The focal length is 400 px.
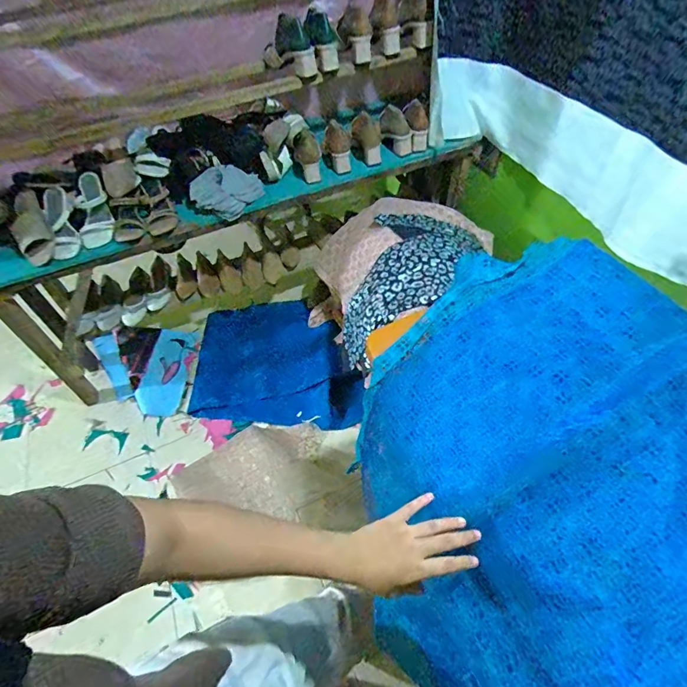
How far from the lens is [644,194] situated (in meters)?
0.848

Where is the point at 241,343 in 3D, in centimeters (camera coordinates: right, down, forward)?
(-40.8, -0.1, 161.8)

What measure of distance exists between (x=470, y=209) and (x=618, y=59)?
0.626 m

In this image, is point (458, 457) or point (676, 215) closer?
point (458, 457)

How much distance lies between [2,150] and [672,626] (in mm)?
1672

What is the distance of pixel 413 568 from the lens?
0.439 meters

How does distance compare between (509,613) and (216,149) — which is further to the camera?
(216,149)

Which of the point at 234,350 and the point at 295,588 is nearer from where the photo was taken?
the point at 295,588

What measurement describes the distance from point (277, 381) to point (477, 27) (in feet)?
3.978

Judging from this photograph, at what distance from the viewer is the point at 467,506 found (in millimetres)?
521

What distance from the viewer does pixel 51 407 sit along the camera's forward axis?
149.4cm

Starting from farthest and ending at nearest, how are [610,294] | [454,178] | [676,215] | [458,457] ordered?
[454,178], [676,215], [610,294], [458,457]

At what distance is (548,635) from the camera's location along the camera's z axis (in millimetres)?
435

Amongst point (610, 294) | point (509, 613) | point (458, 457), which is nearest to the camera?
point (509, 613)

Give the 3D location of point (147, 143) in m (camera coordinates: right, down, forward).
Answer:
(-0.558, -0.569, 1.148)

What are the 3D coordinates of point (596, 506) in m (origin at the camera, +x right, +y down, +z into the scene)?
(0.296, 0.191, 0.472)

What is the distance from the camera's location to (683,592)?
0.422 m

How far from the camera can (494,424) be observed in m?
0.565

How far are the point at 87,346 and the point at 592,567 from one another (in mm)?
1638

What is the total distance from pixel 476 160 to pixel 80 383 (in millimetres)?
1499

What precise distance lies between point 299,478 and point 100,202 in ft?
3.168

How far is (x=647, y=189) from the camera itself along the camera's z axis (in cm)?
84.1

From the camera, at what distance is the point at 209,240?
4.921ft
